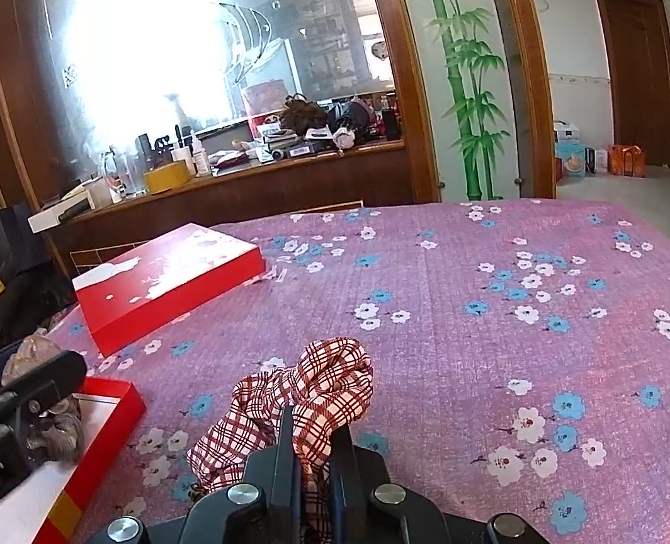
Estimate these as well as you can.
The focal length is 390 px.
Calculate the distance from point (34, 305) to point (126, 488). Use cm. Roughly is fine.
110
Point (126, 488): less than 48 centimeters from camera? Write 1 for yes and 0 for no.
1
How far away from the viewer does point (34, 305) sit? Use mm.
956
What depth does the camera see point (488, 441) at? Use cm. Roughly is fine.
21
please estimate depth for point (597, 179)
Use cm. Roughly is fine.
300
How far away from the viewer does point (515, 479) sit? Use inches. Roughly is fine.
7
